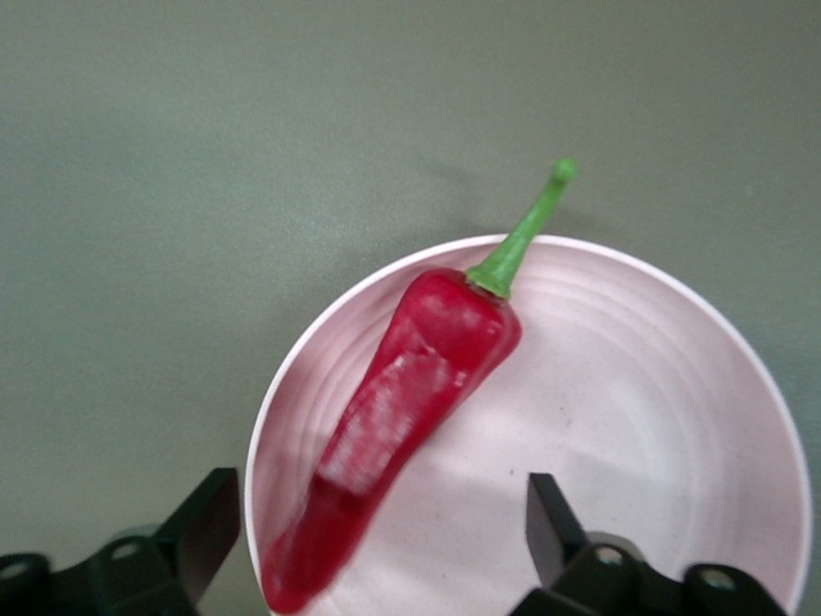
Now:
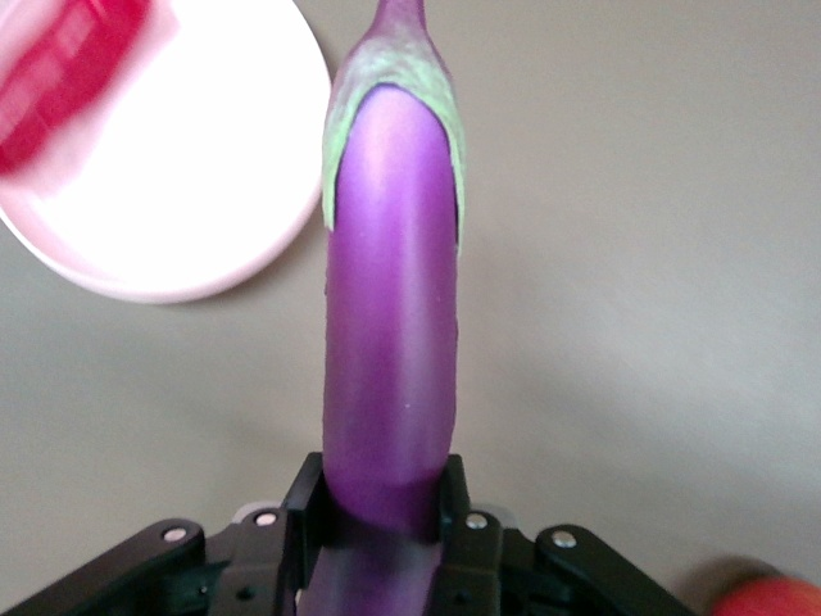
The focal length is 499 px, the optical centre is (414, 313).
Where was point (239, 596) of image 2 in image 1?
on the gripper
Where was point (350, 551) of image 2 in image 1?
moved
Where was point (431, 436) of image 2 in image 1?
moved
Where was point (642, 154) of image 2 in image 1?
out of view
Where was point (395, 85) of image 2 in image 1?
moved
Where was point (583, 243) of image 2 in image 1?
out of view
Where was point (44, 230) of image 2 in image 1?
out of view
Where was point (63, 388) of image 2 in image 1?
out of view
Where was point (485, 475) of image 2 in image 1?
out of view
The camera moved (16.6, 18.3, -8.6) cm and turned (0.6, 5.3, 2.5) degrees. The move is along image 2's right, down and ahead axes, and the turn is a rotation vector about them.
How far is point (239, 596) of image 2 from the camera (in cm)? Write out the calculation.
In image 1: it moves with the camera, so can't triangulate
Depth by eye ≈ 8.5 cm
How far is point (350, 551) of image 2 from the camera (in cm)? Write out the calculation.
In image 1: it moved, so can't triangulate
Depth by eye ≈ 13.0 cm
